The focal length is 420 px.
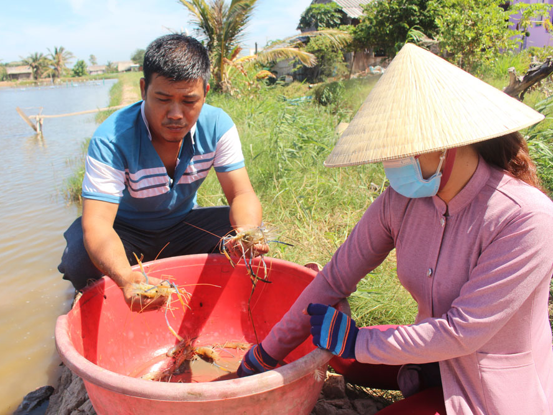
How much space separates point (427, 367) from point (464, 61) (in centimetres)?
749

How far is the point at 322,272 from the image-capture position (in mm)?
1635

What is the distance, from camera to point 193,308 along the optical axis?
233 centimetres

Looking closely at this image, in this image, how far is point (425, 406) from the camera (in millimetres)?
1354

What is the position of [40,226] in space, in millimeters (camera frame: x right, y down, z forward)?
(-2975, 243, 5174)

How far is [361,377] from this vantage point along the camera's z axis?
74.6 inches

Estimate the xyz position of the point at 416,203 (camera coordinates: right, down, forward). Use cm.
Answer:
(47, -1, 142)

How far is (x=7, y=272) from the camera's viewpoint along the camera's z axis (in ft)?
13.1

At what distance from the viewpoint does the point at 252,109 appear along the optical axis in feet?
23.8

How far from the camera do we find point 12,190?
22.1ft

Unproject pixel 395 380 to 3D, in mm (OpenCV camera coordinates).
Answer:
(516, 749, 1816)

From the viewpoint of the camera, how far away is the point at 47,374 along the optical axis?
265 cm

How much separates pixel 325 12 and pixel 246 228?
23180mm

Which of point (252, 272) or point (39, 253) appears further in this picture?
point (39, 253)

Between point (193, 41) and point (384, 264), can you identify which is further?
point (384, 264)

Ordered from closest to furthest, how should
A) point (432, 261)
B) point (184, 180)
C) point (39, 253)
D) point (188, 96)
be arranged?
point (432, 261), point (188, 96), point (184, 180), point (39, 253)

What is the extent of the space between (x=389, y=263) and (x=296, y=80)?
17.9 m

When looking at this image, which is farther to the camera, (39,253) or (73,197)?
(73,197)

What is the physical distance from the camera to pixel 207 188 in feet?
14.6

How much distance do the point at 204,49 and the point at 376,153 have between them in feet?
4.62

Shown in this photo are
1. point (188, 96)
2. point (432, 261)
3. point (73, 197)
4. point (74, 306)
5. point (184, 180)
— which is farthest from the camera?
point (73, 197)

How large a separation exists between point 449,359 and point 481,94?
80 cm

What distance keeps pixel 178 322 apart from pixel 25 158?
8.75 metres
